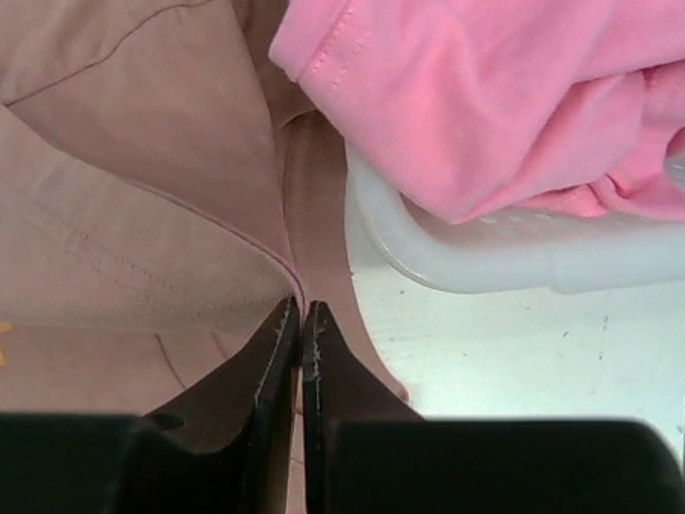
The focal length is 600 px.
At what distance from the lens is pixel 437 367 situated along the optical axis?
0.975 ft

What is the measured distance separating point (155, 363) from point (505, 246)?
0.462 feet

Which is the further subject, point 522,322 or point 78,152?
point 522,322

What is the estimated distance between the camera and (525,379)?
309mm

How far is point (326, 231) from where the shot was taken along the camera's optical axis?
268 mm

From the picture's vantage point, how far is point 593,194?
199 mm

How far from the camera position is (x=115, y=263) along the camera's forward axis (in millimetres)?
185

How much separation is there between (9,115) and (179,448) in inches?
8.29

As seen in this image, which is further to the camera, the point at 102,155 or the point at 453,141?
the point at 102,155

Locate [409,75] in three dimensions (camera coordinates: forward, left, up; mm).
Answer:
(154, -18, 47)

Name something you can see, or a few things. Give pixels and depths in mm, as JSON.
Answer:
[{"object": "bright pink t-shirt", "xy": [525, 14], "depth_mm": 164}]

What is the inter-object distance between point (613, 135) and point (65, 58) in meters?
0.19

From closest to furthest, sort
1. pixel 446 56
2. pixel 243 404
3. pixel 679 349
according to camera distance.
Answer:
pixel 243 404 → pixel 446 56 → pixel 679 349

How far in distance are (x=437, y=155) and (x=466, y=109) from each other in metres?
0.01

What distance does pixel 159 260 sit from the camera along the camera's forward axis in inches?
7.22

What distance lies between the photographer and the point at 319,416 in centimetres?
8.2

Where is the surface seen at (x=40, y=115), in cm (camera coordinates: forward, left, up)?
(21.6, 11.2, 5.2)

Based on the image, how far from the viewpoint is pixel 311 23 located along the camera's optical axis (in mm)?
144
